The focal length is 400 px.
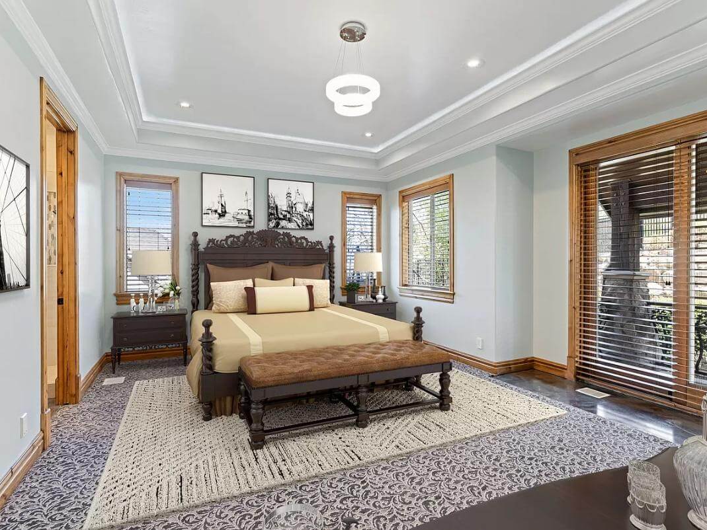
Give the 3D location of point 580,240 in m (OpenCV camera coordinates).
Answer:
(2.35, -0.25, 4.15)

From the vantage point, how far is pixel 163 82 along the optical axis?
11.9 feet

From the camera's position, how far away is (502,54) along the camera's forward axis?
124 inches

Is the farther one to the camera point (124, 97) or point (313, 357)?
point (124, 97)

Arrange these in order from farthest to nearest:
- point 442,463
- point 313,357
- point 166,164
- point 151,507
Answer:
point 166,164 > point 313,357 > point 442,463 > point 151,507

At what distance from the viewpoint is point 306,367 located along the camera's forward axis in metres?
2.76

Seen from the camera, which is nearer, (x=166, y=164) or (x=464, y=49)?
(x=464, y=49)

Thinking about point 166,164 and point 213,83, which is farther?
point 166,164

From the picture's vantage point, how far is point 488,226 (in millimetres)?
4510

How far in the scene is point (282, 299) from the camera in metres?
4.57

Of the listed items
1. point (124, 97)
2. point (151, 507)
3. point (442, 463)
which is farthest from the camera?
point (124, 97)

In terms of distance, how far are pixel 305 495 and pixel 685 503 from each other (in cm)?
164

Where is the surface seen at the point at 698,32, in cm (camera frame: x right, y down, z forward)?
(212, -143, 246)

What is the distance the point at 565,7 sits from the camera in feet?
8.40

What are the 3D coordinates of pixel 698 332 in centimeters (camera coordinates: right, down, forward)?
(278, 54, 323)

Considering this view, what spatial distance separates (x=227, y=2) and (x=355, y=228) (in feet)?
13.1

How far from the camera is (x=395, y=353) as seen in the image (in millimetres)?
3148

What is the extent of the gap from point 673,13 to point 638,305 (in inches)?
93.9

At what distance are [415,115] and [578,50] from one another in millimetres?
1839

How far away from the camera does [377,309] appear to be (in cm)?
580

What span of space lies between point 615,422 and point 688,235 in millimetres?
1641

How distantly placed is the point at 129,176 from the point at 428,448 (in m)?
4.65

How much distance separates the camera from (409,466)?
95.3 inches
